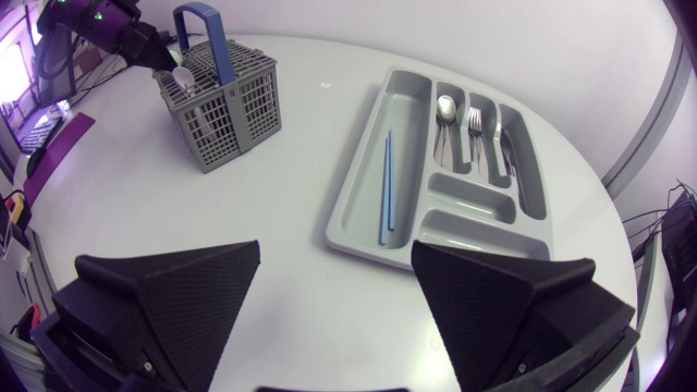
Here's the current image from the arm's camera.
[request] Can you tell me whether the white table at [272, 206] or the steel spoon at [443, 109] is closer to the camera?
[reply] the white table
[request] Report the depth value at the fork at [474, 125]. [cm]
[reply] 39 centimetres
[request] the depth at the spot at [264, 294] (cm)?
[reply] 23 centimetres
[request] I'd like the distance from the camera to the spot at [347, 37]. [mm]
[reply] 636 millimetres
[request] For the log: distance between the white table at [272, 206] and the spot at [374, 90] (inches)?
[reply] 12 inches
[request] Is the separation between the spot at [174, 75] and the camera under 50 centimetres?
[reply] yes
